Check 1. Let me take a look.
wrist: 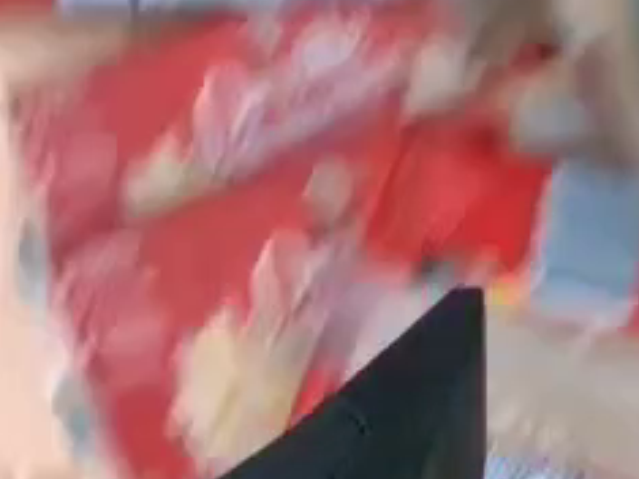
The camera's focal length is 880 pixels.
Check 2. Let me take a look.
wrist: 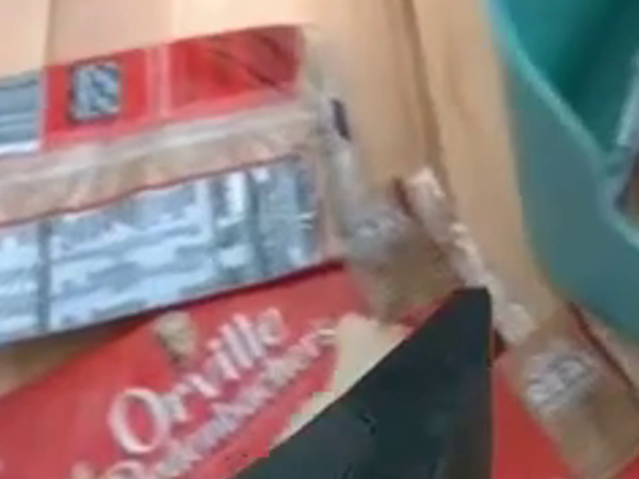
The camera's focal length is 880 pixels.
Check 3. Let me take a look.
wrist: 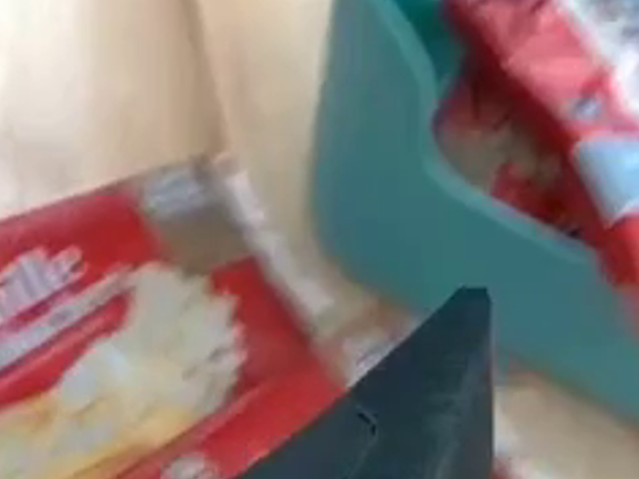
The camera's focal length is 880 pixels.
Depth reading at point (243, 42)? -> 14.8 in
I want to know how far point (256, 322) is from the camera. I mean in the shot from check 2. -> 10.1 in
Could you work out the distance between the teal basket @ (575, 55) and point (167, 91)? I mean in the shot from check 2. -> 5.3 in
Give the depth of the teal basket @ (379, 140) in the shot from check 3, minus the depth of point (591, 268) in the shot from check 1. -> 1.3 in
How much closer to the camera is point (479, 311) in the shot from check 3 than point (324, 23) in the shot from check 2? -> 9.5 in
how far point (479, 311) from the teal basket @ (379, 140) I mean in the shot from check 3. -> 6.1 in
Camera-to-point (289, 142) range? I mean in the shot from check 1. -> 10.0 in
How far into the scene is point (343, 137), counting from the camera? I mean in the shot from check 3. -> 10.4 in
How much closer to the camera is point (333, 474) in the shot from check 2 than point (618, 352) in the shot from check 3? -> 7.9 in
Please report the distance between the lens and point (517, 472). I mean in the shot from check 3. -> 11.1 in
